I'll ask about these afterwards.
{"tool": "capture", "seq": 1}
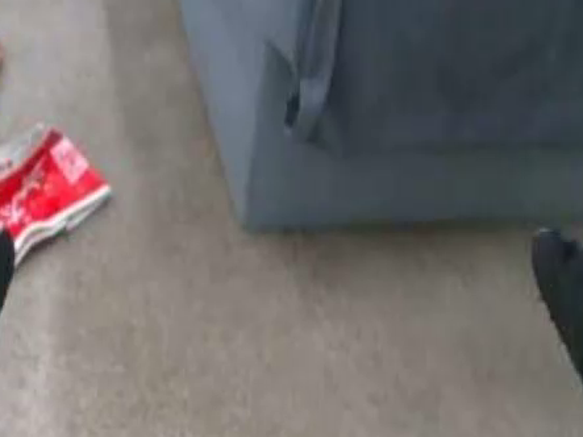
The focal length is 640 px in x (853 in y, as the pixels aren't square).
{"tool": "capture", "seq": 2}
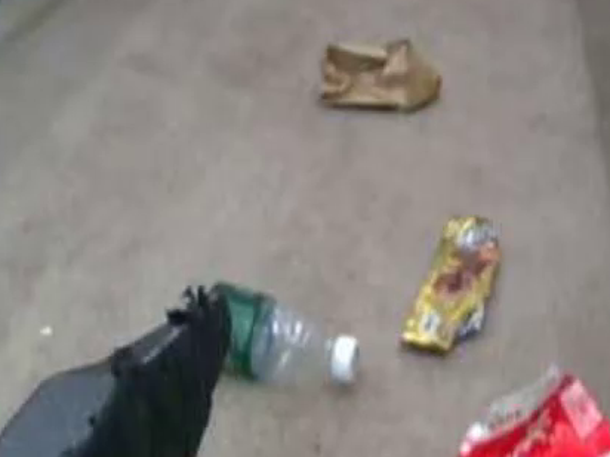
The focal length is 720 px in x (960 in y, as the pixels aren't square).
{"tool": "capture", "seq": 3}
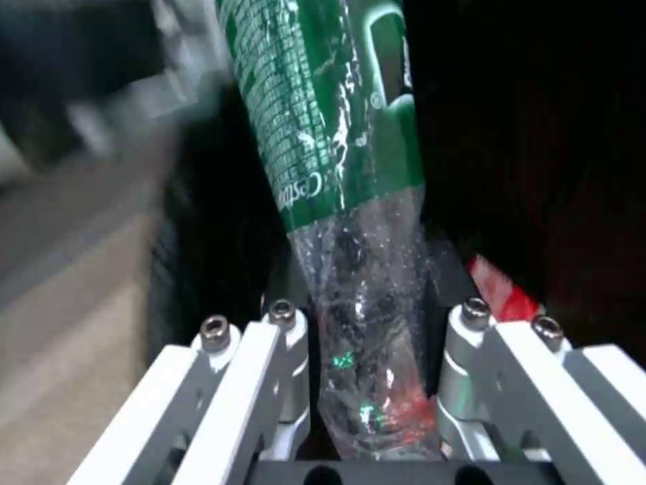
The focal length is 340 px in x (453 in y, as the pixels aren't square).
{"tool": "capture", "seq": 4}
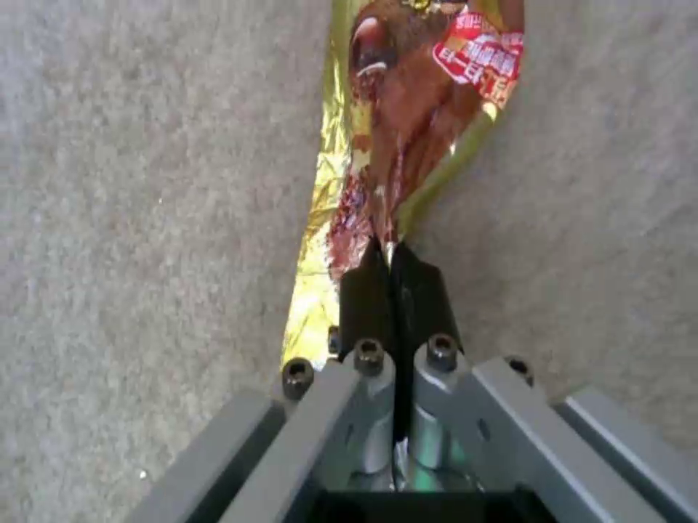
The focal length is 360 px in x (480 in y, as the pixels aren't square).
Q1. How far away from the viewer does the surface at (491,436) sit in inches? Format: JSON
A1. {"result_in": 2.9}

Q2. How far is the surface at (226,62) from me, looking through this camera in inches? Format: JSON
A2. {"result_in": 5.9}

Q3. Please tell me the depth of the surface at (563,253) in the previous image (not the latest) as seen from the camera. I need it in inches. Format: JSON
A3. {"result_in": 8.3}

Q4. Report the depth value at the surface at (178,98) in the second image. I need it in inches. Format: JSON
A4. {"result_in": 46.5}

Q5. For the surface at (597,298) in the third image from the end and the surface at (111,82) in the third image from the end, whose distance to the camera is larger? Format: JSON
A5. {"result": "surface at (111,82) in the third image from the end"}

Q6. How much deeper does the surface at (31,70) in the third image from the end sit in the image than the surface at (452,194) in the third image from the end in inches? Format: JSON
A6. {"result_in": 13.6}

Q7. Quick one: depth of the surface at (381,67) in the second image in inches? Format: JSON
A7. {"result_in": 43.0}

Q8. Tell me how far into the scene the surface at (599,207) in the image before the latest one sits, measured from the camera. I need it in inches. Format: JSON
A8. {"result_in": 7.2}

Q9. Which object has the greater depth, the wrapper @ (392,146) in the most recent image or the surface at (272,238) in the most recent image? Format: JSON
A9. {"result": "surface at (272,238) in the most recent image"}

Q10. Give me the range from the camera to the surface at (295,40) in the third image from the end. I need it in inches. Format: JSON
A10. {"result_in": 51.6}

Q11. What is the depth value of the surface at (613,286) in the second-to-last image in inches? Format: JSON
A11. {"result_in": 7.3}

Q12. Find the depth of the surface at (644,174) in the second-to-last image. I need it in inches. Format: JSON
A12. {"result_in": 6.2}

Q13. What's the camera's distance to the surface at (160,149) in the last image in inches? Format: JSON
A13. {"result_in": 6.3}

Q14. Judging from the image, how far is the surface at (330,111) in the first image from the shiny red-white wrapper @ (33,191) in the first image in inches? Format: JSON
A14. {"result_in": 12.4}

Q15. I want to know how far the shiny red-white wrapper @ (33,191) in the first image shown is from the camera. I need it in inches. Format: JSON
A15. {"result_in": 25.3}

